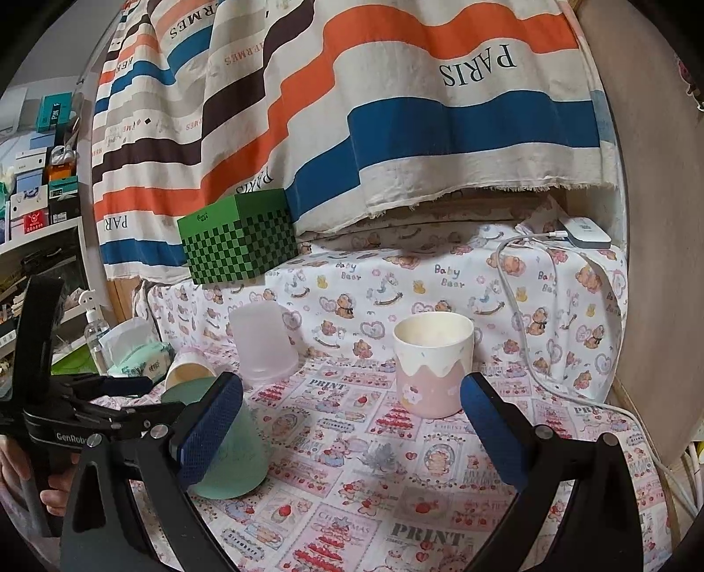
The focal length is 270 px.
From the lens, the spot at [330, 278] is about 14.6 inches away.
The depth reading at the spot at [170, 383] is 11.0 inches.
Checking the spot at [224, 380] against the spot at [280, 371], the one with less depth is the spot at [224, 380].
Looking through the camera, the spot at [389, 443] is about 9.3 inches away.
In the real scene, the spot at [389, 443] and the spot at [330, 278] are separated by 8.9 inches, point to point.
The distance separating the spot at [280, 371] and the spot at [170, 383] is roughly 6.4 inches.
